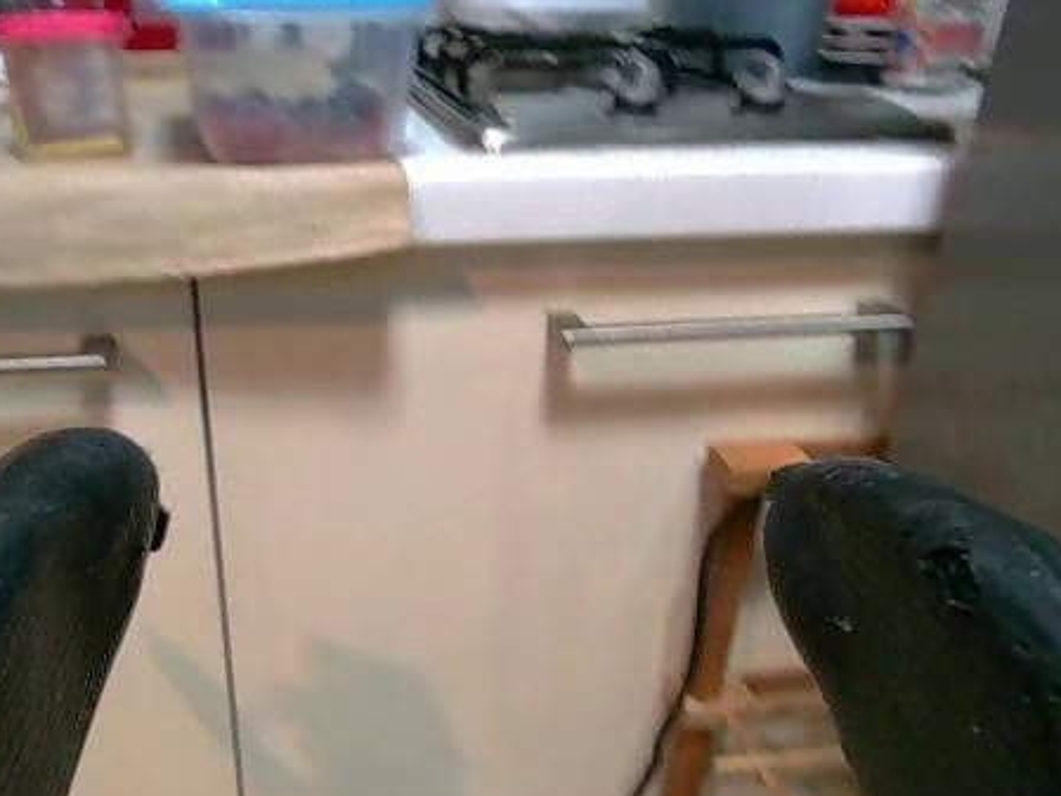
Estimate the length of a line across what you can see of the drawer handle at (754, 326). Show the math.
Actual span ≈ 20.3 cm
Endpoints: (551, 329), (913, 324)
Span in pixels = √((913 − 551)² + (329 − 324)²) = 362 px
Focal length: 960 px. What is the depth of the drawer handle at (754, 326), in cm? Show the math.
Distance = focal length × actual span / span in pixels = 960 × 20.3 / 362 = 53.8 cm
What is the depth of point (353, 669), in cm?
58.7
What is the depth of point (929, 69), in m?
0.771
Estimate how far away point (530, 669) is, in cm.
60.6
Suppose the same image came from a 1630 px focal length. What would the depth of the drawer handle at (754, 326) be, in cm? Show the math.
Distance = focal length × actual span / span in pixels = 1630 × 20.3 / 362 = 91.4 cm
